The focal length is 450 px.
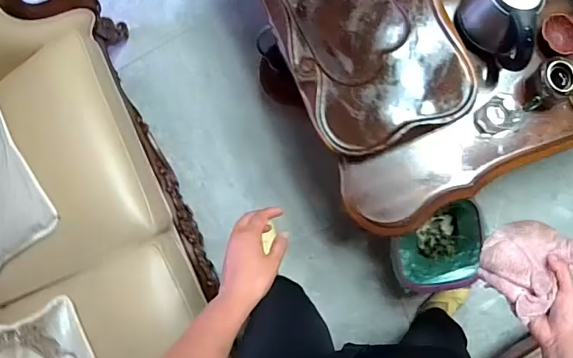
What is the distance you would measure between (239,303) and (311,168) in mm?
877

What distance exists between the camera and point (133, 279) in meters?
0.96

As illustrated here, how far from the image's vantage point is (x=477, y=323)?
1309 mm

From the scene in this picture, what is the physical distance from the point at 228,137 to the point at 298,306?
2.250 ft

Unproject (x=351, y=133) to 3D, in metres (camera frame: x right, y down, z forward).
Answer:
(0.116, -0.084, 0.813)

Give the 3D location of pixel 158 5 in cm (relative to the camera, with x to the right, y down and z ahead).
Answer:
(-45.0, -61.2, 146.1)

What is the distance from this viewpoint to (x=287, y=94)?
47.33 inches

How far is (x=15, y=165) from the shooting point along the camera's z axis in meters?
0.93

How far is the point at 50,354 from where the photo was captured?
2.862 feet

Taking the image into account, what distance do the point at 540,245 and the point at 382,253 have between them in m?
0.80

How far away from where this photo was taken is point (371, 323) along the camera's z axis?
4.316ft

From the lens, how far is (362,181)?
0.85 meters

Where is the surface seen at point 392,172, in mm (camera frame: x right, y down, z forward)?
(204, -14, 857)

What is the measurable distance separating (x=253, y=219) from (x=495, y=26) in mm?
560

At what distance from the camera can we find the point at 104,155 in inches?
38.10

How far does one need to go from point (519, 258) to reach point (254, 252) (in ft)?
1.18

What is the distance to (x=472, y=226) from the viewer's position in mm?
1061

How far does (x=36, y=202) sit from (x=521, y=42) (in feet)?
3.44
